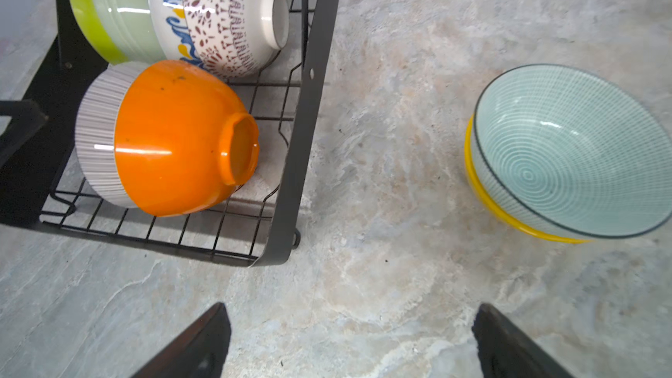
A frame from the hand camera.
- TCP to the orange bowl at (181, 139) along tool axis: 11 centimetres
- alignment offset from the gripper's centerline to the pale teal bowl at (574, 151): 16 centimetres to the right, 1 centimetre up
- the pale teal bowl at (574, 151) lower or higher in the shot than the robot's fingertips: higher
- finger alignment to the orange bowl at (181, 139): 12 centimetres to the left, 3 centimetres up
